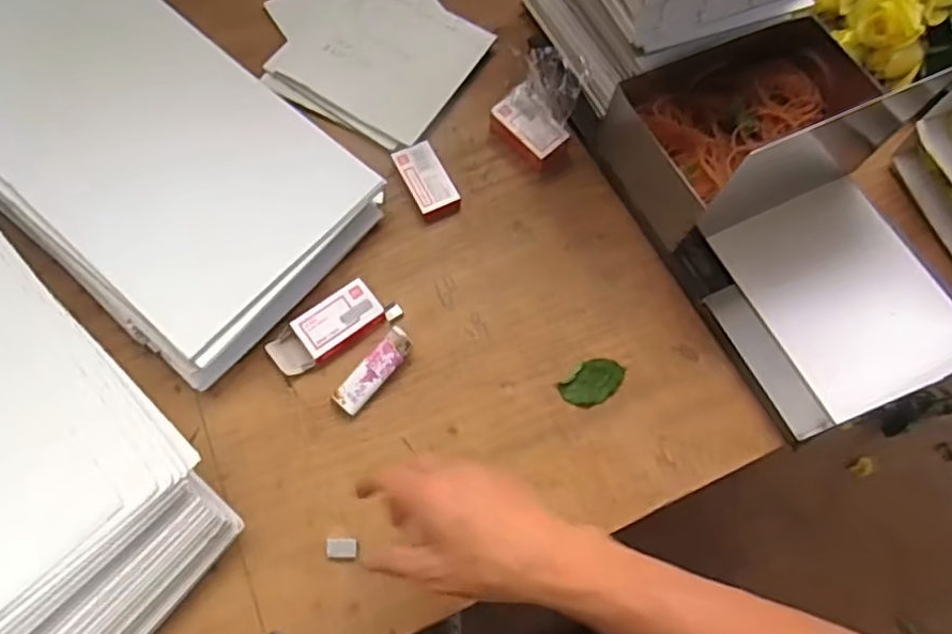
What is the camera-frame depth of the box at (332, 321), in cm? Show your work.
Opposite edges: (275, 364), (374, 294)
Real size parallel to the image plane: about 9.8 cm
Size in pixels = sqrt((374 - 275)^2 + (364 - 294)^2) = 121 px
Focal length: about 660 px
Depth = focal length * real size / size in pixels = 660 * 9.8 / 121 = 53.5 cm
